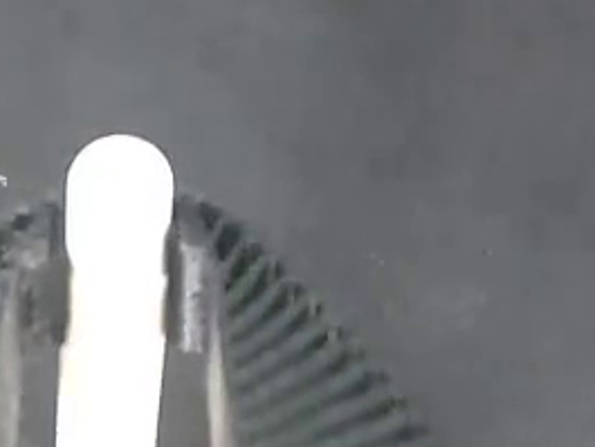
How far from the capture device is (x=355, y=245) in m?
0.253

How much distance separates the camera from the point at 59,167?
22.6cm

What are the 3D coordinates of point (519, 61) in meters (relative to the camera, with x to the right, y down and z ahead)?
(0.053, -0.039, 0.251)

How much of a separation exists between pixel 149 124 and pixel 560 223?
0.355 feet

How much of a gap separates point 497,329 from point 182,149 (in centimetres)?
9.5

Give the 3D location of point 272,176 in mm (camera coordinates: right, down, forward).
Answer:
(-6, -11, 241)

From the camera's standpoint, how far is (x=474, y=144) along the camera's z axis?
25.4cm

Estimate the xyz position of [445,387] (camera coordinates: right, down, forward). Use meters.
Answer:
(0.037, 0.041, 0.271)

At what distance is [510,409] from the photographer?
280 millimetres

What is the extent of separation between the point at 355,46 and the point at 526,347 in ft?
0.303

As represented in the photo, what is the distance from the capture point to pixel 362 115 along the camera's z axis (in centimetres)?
24.3

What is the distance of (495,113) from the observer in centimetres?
25.3

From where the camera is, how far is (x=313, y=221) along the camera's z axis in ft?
0.811

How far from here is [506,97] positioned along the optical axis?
0.253 meters

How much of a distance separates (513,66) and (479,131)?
18 millimetres

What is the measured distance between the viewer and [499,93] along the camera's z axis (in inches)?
9.92
